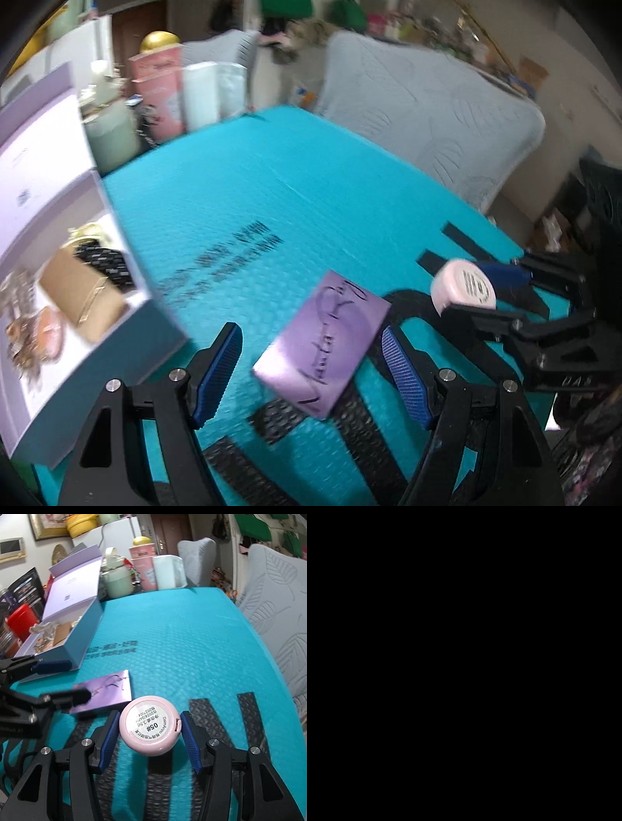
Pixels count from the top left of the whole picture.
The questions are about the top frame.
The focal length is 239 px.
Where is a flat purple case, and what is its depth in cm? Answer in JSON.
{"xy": [324, 341], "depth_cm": 13.7}
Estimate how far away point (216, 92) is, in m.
0.301
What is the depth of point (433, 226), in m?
0.231
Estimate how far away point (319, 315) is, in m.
0.147
